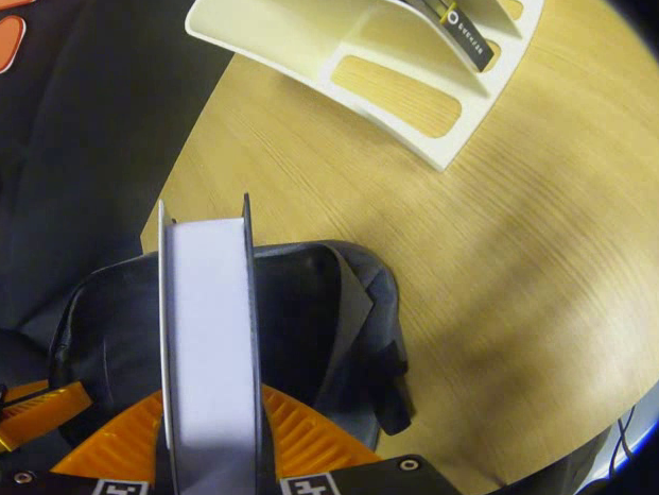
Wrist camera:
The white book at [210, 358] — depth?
0.112 metres.
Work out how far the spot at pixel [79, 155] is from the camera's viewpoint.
Somewhere near 0.487 metres.
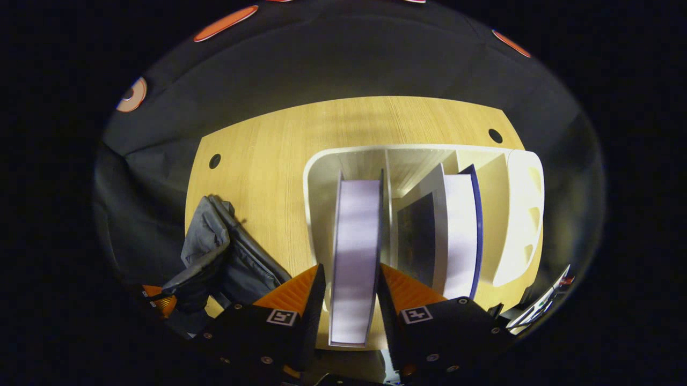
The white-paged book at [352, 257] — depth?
0.131 metres.
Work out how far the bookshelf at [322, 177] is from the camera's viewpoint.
Somewhere near 0.191 metres.
